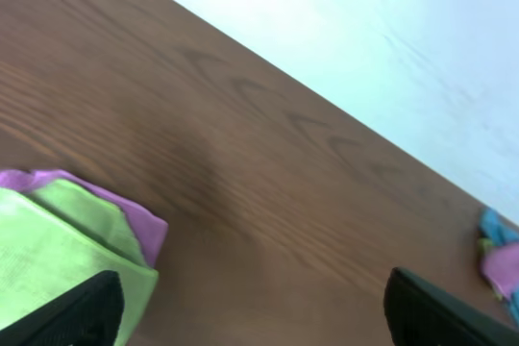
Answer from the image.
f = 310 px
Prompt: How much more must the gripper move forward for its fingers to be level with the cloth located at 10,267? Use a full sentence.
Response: Moving straight along its axis, the tool tip reaches the level of the cloth located at 10,267 after 9 cm.

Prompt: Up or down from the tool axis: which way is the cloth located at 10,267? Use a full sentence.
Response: To aim directly at the cloth located at 10,267, the end effector must shift, in its own frame, down.

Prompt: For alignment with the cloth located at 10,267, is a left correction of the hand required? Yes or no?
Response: yes

